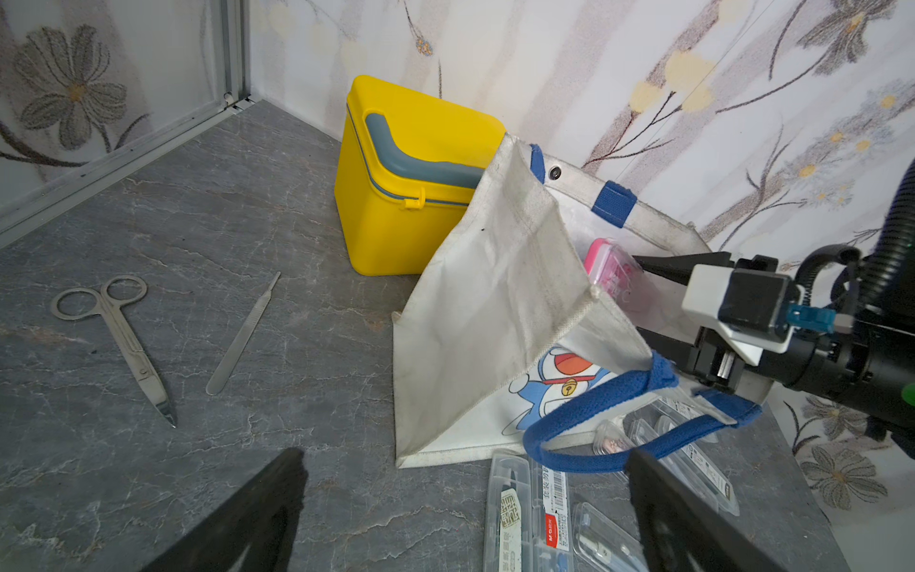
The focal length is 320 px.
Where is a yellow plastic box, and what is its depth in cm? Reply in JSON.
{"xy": [421, 146], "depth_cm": 30.5}
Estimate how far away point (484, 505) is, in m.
0.300
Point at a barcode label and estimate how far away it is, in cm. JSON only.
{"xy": [554, 523], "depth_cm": 30.4}
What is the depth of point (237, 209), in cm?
34.8
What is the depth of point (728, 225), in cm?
55.2
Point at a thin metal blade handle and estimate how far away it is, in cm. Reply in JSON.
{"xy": [224, 370], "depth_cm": 26.1}
